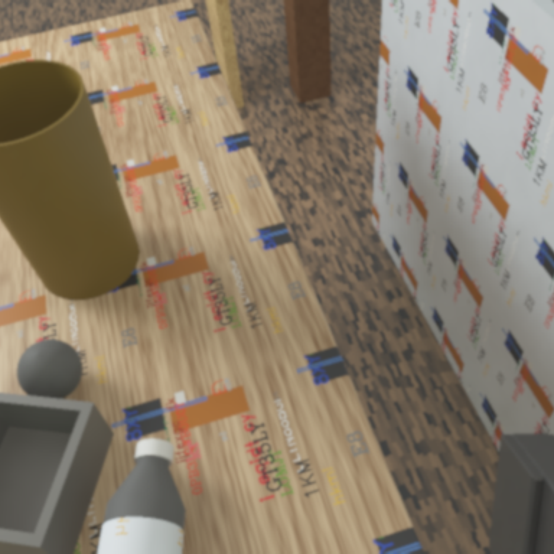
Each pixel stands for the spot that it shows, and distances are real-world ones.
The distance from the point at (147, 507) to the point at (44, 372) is 6.4 in.
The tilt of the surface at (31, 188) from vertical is 2°.
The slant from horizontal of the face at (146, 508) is 16°.
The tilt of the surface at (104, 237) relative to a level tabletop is 88°.
